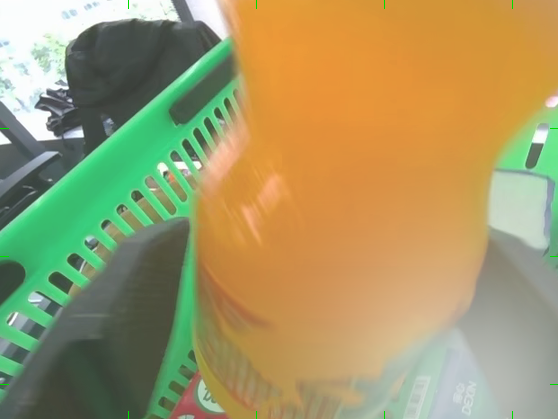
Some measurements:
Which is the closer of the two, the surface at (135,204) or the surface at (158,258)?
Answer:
Pretty sure it's the surface at (158,258).
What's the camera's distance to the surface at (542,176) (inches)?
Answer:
The surface at (542,176) sits about 7.5 inches away.
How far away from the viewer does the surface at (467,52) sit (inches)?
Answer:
Roughly 2.5 inches.
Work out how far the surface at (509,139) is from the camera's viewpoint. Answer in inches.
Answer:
The surface at (509,139) sits about 2.8 inches away.
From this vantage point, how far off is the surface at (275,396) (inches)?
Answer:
The depth is 3.0 inches.
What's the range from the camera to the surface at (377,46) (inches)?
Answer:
I'd estimate 2.5 inches.
